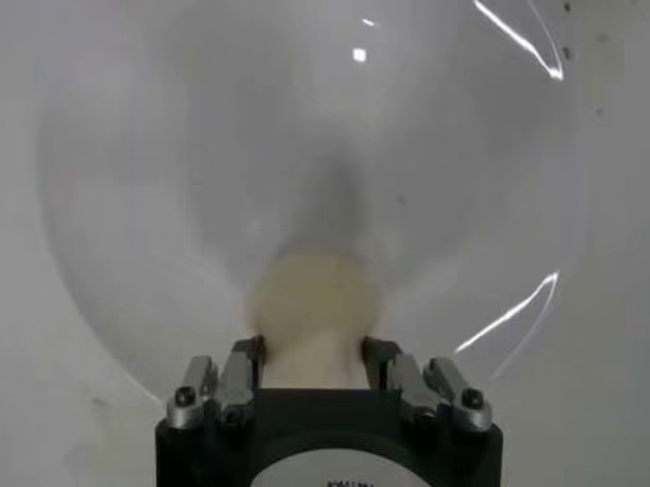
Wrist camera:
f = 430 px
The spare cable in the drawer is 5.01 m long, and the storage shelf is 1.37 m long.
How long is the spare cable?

5.01 m

What is the depth value of the glossy plate at column 131, row 199, in inches? Leave out the unit.

9.6

What distance is there between the glossy plate at column 131, row 199 and the surface at column 61, row 132, in inches? Leave out the unit.

2.0

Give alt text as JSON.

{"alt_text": "Wrist view of a black gripper and a pale yellowish object over a shiny round surface"}

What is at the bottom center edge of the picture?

It is a black robot gripper with metal linkages.

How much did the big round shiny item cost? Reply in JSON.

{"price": null, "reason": "can't tell from the photo"}

